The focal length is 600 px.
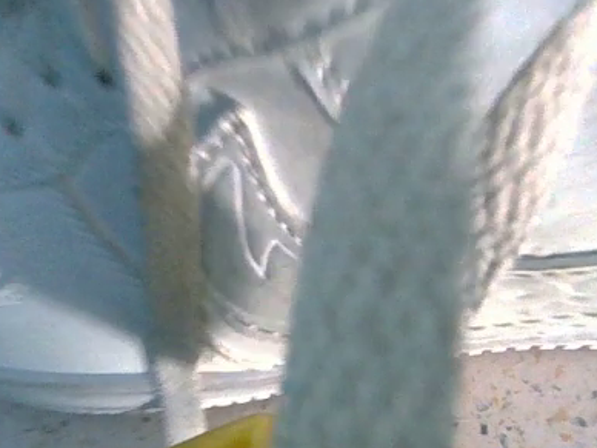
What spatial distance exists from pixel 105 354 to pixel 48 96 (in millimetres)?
51

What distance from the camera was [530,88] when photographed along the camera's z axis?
0.218 ft

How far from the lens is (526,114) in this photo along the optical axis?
0.221 feet

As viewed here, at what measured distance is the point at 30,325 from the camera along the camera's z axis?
11.5 centimetres

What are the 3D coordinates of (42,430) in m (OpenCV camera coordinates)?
(-0.068, 0.055, 0.155)

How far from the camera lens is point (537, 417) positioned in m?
0.128

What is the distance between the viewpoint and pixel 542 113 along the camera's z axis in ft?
0.223

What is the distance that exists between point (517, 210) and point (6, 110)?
0.255ft

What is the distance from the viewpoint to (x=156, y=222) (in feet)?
0.287

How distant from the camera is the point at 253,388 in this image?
13.1cm

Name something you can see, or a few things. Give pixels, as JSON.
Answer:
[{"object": "lace", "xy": [373, 327]}]

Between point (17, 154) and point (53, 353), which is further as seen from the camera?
point (53, 353)

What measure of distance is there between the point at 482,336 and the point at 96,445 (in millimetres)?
99

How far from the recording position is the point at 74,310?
110 millimetres

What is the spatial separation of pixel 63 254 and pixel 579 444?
10.9 cm

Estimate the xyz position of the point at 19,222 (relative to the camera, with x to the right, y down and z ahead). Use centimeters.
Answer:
(-4.9, 0.0, 10.2)
